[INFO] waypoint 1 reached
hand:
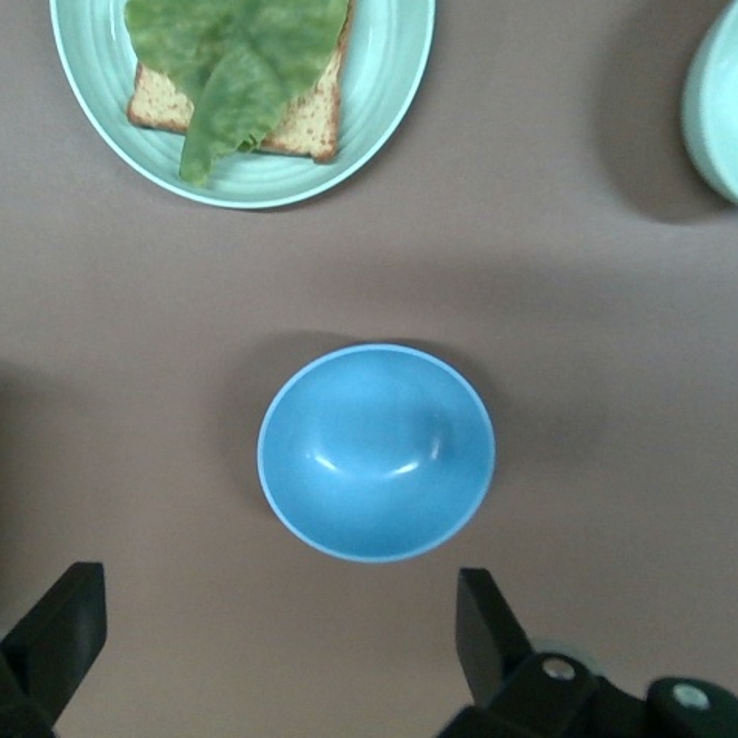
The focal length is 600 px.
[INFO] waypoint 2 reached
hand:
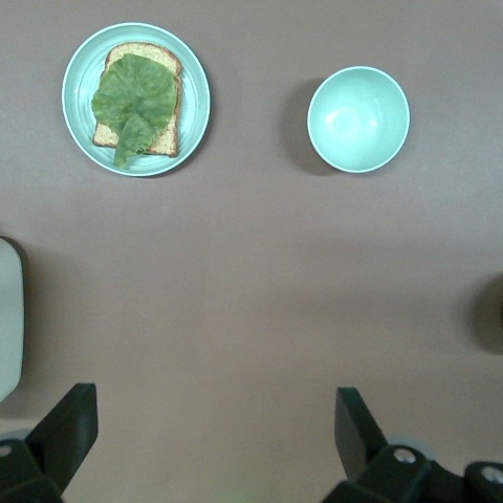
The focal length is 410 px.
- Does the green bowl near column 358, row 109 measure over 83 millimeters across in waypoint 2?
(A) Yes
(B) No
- (A)
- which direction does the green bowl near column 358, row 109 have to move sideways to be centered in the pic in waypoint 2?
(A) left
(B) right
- (A)
